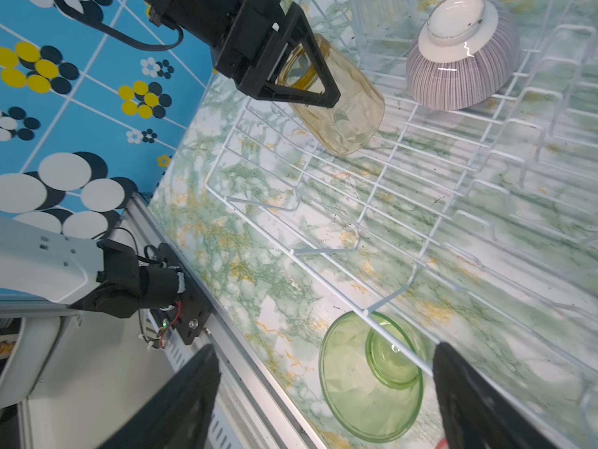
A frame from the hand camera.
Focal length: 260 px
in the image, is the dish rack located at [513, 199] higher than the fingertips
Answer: Yes.
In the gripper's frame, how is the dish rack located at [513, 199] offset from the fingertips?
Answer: Right by 0.188 m, down by 0.024 m, forward by 0.171 m.
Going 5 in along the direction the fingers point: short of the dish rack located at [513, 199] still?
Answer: Yes.
